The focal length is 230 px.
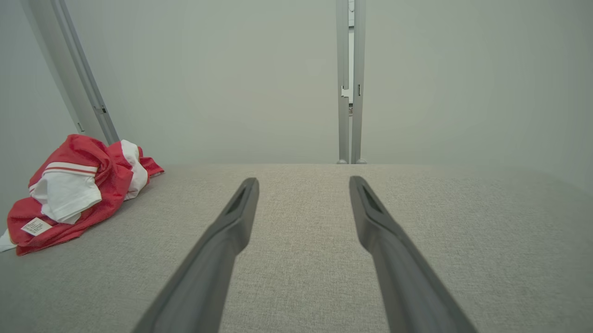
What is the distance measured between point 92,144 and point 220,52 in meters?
0.53

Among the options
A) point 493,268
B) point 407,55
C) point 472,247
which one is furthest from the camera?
point 407,55

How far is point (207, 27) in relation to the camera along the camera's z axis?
2.437ft

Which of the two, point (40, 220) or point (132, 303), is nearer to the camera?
point (132, 303)

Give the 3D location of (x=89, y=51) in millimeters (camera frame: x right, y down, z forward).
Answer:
(-802, -448, 847)

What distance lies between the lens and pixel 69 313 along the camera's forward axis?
0.25m

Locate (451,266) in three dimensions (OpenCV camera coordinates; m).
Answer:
(0.173, 0.111, 0.251)

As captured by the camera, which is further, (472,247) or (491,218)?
(491,218)

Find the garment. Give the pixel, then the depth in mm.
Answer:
(73, 194), 354 mm

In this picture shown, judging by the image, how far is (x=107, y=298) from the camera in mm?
258

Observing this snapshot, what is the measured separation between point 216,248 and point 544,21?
88.2cm

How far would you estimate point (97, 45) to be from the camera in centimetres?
83.2

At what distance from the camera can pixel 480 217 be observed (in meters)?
0.32

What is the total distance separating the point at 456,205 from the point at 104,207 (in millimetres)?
578

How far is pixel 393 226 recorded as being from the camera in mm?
80

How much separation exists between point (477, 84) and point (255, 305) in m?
0.79

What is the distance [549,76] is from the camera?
56.9cm

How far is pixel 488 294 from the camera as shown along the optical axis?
0.721ft
